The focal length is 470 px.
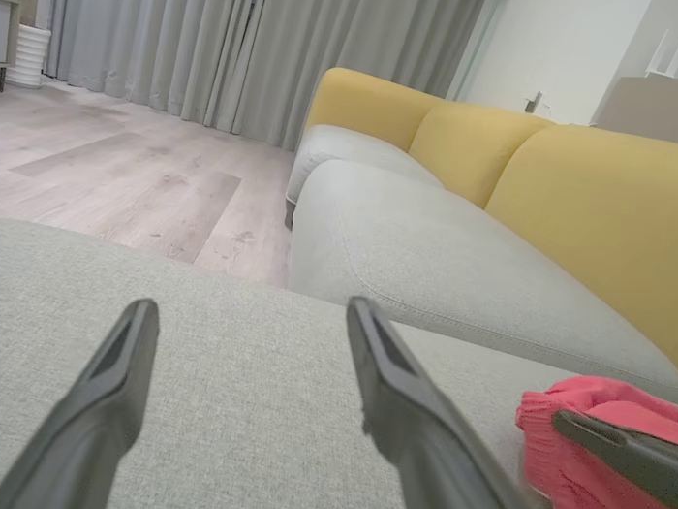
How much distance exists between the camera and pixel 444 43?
11.637 ft

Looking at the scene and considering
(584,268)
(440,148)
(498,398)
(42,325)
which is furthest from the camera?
(440,148)

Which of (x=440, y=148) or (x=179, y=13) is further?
(x=179, y=13)

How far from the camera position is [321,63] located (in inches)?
137.53

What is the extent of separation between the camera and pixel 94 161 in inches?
71.54

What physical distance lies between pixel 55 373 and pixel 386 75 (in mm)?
3626

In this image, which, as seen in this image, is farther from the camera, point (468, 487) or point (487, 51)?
point (487, 51)

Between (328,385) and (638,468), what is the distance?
0.548ft

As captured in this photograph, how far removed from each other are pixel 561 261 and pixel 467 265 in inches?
21.20

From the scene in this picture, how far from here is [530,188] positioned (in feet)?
4.997

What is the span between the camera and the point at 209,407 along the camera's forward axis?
0.849 ft

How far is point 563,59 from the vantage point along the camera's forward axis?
7.241ft

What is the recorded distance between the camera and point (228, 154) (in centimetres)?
278.4

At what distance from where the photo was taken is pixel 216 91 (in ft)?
11.353

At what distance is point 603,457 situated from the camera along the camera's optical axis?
23.8 centimetres

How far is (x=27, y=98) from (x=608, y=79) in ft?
9.059

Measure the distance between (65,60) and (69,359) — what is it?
385.0 cm

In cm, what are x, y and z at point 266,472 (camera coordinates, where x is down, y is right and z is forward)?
(11.0, -3.6, 23.3)

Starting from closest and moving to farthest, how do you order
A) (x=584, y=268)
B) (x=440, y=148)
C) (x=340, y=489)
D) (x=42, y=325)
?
(x=340, y=489)
(x=42, y=325)
(x=584, y=268)
(x=440, y=148)

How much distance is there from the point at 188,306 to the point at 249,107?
3414 millimetres

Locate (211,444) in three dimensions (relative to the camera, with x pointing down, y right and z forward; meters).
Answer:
(0.098, -0.065, 0.234)

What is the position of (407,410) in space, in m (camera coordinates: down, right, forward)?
(0.025, 0.011, 0.079)

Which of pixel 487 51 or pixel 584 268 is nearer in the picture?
pixel 584 268
